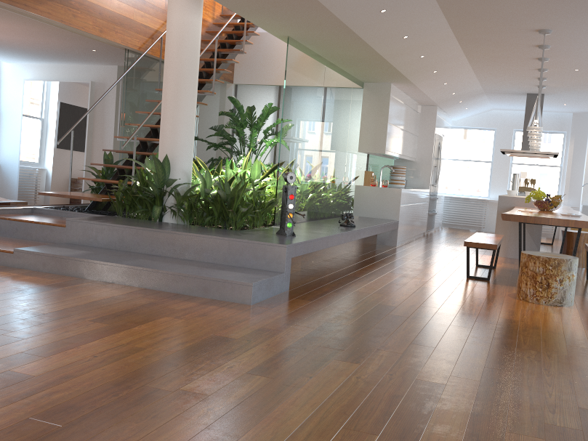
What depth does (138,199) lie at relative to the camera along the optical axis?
6.20m

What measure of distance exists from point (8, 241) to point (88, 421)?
3.85 metres

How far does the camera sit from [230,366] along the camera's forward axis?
3.04m

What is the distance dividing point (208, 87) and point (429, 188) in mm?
4678

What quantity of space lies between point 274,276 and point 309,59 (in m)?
3.11

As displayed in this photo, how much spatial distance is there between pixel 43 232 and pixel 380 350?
11.7 feet

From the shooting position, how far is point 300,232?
238 inches

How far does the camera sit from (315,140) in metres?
7.45

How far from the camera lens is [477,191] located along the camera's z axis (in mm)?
13632

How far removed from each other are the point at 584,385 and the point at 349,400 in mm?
1288

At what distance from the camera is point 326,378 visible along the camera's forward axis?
9.77 ft

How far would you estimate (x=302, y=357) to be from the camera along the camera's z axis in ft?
10.7

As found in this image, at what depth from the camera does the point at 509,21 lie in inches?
242

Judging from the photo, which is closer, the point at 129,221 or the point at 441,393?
the point at 441,393

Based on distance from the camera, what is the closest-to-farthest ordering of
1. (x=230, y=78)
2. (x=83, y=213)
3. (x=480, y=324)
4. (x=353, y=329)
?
(x=353, y=329) → (x=480, y=324) → (x=83, y=213) → (x=230, y=78)

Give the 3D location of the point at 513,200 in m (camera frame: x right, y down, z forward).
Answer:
(2.96, -0.26, 8.68)

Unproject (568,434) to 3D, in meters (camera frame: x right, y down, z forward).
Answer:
(1.07, 0.84, 2.52)

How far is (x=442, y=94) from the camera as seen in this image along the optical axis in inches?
400

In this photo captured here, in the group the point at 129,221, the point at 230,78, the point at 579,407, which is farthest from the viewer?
the point at 230,78

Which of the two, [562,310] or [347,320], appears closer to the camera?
[347,320]

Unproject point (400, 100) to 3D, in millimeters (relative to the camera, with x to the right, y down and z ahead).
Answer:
(1595, -1802, 9674)

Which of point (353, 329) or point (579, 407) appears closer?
point (579, 407)

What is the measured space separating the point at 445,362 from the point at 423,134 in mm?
8367
